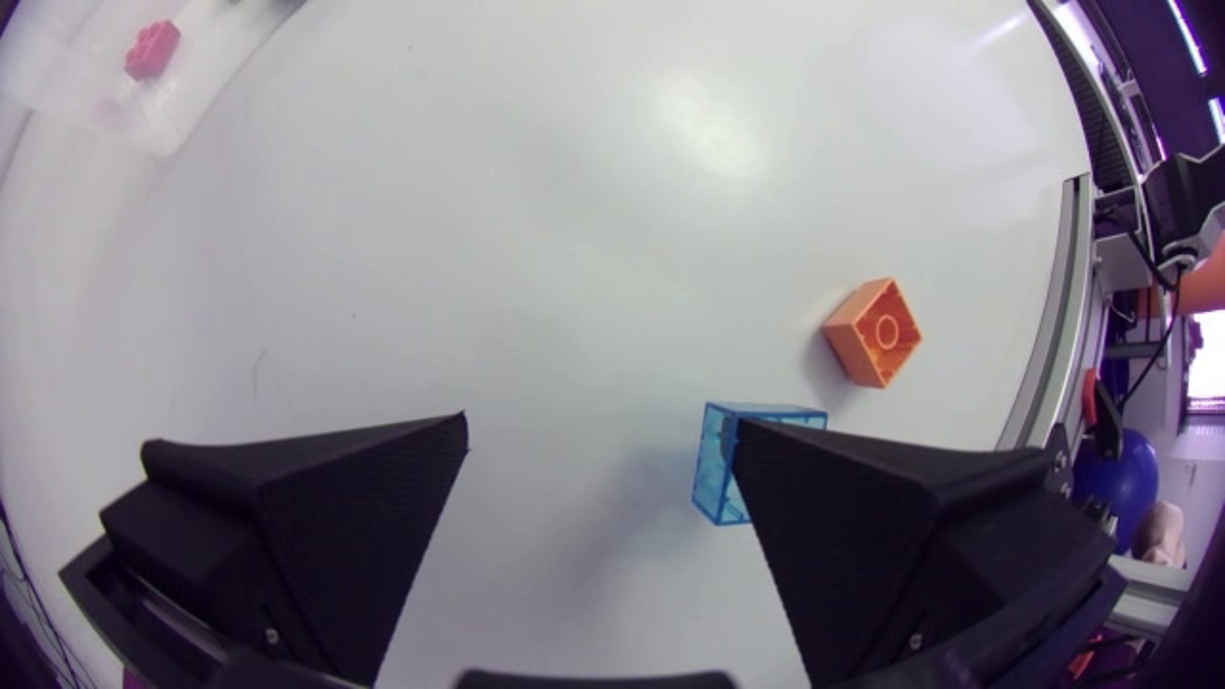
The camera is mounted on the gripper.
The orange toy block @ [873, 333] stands 1.9 cm high.
